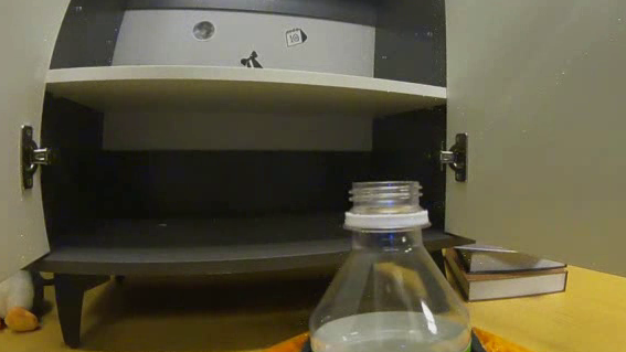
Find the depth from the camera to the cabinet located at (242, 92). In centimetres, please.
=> Its depth is about 39.2 centimetres.
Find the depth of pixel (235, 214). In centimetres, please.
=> Its depth is about 58.9 centimetres.
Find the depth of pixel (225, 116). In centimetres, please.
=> Its depth is about 58.0 centimetres.
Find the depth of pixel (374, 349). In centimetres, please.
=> Its depth is about 9.9 centimetres.
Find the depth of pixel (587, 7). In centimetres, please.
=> Its depth is about 20.2 centimetres.
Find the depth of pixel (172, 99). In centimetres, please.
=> Its depth is about 42.7 centimetres.
